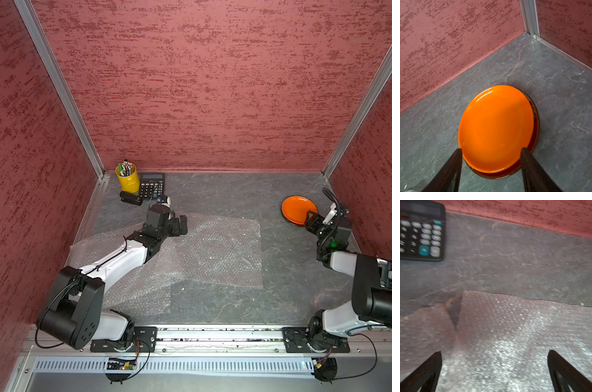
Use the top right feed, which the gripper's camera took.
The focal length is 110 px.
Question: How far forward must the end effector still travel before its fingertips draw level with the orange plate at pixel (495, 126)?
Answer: About 10.1 centimeters.

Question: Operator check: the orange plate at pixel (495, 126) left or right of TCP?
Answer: Right.

